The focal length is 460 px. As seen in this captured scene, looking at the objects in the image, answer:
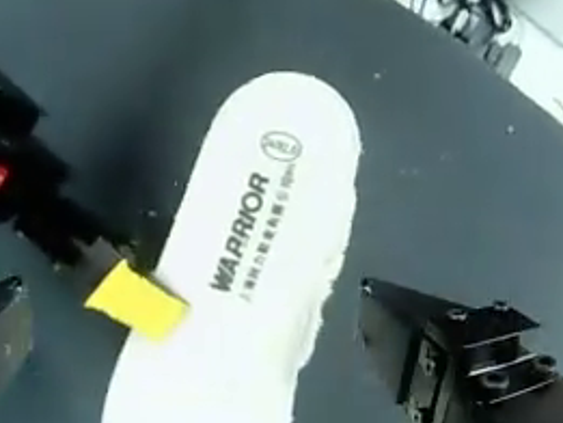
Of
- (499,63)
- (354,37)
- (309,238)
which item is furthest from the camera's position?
(499,63)

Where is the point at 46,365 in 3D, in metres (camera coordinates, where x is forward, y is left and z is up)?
(0.362, 0.204, -0.150)

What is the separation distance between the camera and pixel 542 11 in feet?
2.934

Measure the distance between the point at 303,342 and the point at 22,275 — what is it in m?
0.293

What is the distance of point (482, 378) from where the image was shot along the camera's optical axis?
0.222 feet

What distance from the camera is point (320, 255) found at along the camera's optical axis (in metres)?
0.184

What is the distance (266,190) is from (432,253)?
211 mm

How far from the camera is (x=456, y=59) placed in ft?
1.125

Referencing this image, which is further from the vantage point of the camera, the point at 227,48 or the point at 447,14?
the point at 447,14

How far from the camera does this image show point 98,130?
1.150 feet

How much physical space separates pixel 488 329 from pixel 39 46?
0.408 m

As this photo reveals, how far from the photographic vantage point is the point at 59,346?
1.183ft

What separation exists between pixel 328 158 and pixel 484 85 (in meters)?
0.233

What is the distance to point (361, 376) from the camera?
35.4cm

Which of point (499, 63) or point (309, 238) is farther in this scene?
point (499, 63)

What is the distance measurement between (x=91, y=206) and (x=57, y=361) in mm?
150

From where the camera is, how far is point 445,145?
346 millimetres

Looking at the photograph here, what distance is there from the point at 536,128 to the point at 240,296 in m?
0.300

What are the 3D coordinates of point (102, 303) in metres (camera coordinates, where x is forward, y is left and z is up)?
(0.165, 0.067, -0.038)

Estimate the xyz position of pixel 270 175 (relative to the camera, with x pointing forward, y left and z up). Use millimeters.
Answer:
(186, 4, 14)

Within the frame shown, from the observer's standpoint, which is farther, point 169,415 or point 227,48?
point 227,48

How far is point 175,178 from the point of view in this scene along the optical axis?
0.351m

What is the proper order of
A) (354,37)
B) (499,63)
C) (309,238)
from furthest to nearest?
(499,63) → (354,37) → (309,238)
